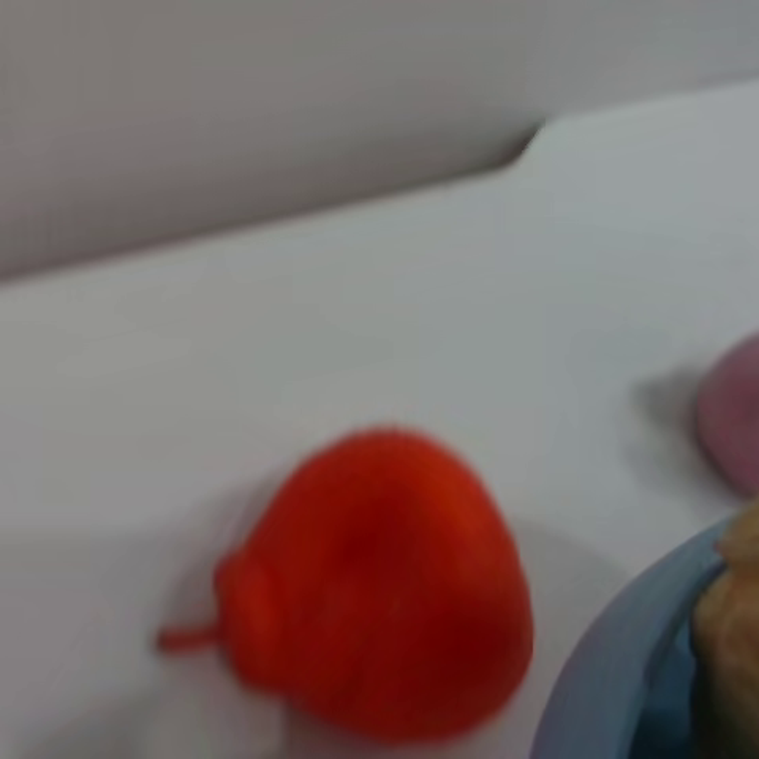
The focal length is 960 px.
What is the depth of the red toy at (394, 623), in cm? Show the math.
Actual size ~ 8.0 cm
Edges: (265, 517), (498, 709)
Size in the image = sqrt((498 - 265)**2 + (709 - 517)**2) = 302 px
Depth = focal length * actual size / size in the image = 960 * 8.0 / 302 = 25.4 cm
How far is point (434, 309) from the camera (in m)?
0.383
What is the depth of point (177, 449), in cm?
31.9
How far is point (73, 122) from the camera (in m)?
0.325
